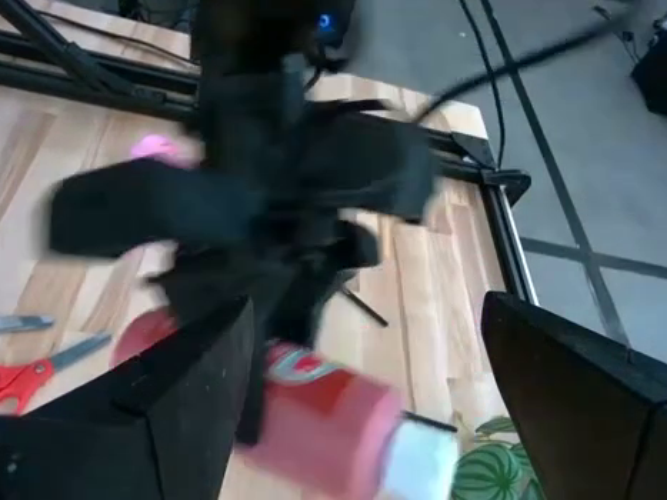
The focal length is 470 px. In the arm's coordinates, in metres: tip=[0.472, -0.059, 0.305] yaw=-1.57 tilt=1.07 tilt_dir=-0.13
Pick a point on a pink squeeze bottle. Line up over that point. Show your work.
Pink squeeze bottle: at (342, 443)
Spot straight below the gripper: (305, 438)
Error right in the image ≈ 0.013 m
Error up in the image ≈ -0.003 m
Image right, in the arm's axes = (cos(yaw), sin(yaw)) = (cos(-1.57), sin(-1.57)) = (0.001, -1.000)
Image up, in the arm's axes = (-sin(yaw), cos(yaw)) = (1.000, 0.001)
Move = error right · image right + error up · image up = 0.013 · (0.001, -1.000) + (-0.003) · (1.000, 0.001) = (-0.003, -0.013) m
New position = tip + move = (0.472, -0.059) + (-0.003, -0.013) = (0.469, -0.072) m
Distance to move = √((-0.003)² + (-0.013)²) = 0.013 m
Lined up before the move (within 0.02 m)? 0.013 < 0.02, so yes
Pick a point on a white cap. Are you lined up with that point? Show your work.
White cap: at (420, 459)
Spot straight below the gripper: (305, 438)
Error right in the image ≈ 0.042 m
Error up in the image ≈ -0.008 m
Image right, in the arm's axes = (cos(yaw), sin(yaw)) = (cos(-1.57), sin(-1.57)) = (0.001, -1.000)
Image up, in the arm's axes = (-sin(yaw), cos(yaw)) = (1.000, 0.001)
Move = error right · image right + error up · image up = 0.042 · (0.001, -1.000) + (-0.008) · (1.000, 0.001) = (-0.008, -0.042) m
New position = tip + move = (0.472, -0.059) + (-0.008, -0.042) = (0.464, -0.101) m
Distance to move = √((-0.008)² + (-0.042)²) = 0.043 m
Lined up (within 0.02 m)? 0.043 ≥ 0.02, so no
